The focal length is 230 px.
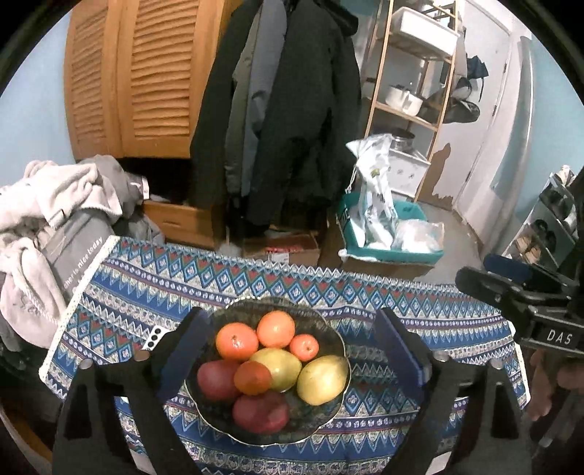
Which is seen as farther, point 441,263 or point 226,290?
point 441,263

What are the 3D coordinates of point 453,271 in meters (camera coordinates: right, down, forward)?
(1.012, 0.153, 1.116)

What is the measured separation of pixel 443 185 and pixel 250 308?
1938 millimetres

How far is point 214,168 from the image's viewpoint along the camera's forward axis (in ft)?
1.89

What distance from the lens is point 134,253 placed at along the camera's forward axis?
39.8 centimetres

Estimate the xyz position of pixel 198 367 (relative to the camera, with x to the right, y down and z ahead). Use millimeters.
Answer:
(-140, 183, 285)

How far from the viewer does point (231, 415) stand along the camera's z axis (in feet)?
0.79

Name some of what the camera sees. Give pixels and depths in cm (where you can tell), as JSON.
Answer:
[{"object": "blue patterned tablecloth", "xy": [402, 311]}, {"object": "wooden shelf", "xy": [406, 116], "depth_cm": 63.2}, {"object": "dark scalloped bowl", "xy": [330, 329], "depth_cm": 33.3}]

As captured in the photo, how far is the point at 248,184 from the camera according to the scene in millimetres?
592

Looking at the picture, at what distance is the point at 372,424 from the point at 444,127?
183.6cm

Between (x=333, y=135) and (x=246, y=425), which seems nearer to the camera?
(x=246, y=425)

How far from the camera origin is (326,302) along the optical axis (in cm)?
41.9

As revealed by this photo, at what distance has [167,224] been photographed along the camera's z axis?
83.6cm

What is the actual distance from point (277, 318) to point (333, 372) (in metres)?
0.12

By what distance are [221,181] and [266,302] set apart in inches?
15.75

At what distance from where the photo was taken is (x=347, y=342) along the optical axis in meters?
0.34

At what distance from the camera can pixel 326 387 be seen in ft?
0.81

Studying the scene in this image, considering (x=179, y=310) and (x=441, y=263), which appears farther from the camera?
(x=441, y=263)
